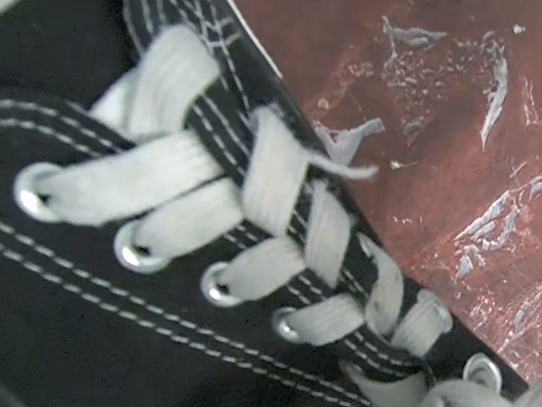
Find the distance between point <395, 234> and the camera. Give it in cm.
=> 16.6 cm or so.
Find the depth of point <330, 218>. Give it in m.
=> Somewhere near 0.106 m.
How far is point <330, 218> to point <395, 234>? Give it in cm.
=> I'd say 6.5 cm.
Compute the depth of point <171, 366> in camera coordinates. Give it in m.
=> I'd say 0.118 m.
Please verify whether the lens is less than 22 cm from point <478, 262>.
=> Yes.
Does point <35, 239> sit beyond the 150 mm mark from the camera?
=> No.
